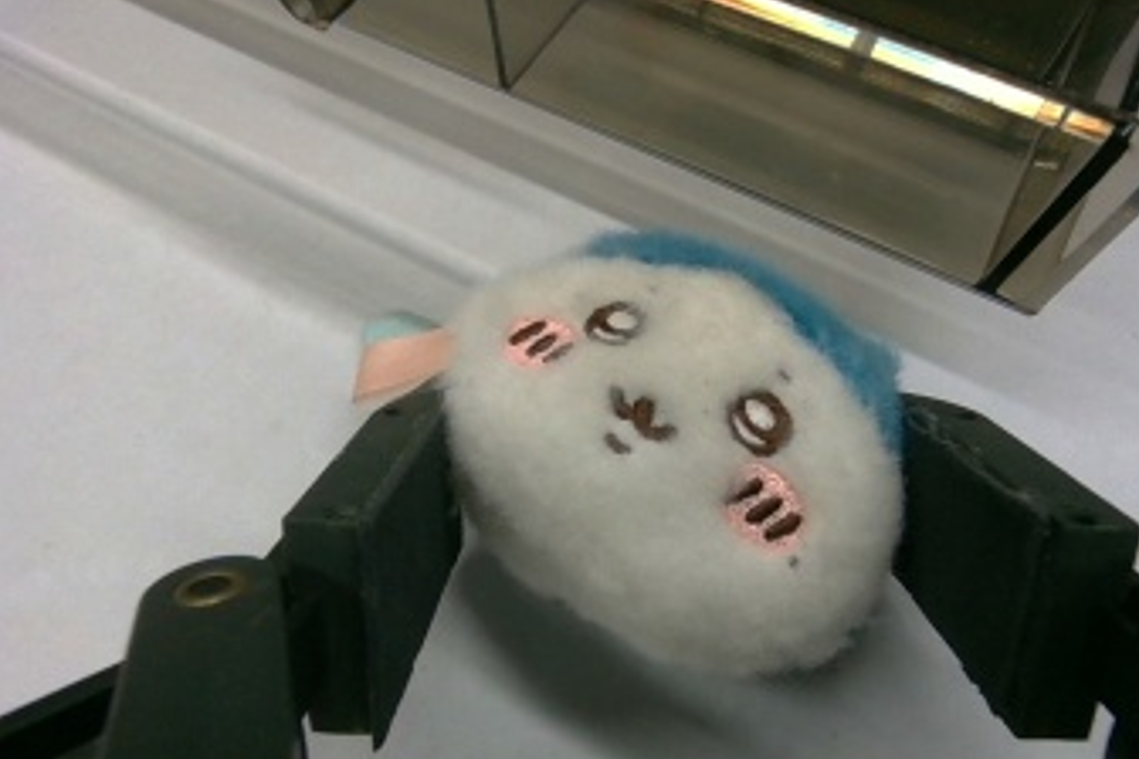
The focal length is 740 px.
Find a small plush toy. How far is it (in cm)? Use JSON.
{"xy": [672, 455], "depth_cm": 7.4}
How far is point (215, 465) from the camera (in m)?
0.114
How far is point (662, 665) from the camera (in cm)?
10.3
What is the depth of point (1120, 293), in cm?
13.6
